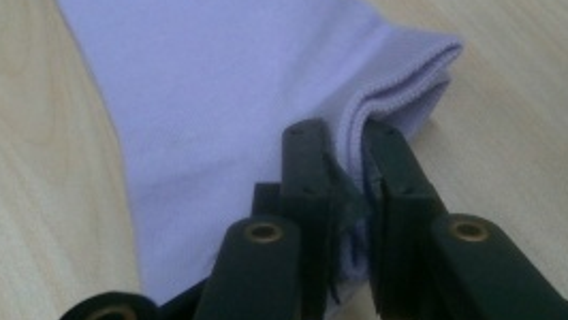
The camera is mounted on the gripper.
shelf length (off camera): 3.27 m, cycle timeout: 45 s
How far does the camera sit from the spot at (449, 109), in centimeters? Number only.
13.4

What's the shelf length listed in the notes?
3.27 m

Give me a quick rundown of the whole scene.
A black two-fingered gripper is pinching a folded edge of a light purple piece of fabric. The fabric lies on a pale wood-grain surface. The image is a bit blurry, and nothing else stands out in view.

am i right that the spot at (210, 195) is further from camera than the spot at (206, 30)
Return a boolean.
false

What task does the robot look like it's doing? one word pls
Folding

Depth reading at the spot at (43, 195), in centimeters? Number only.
14.1

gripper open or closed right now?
Mostly closed, pinching something

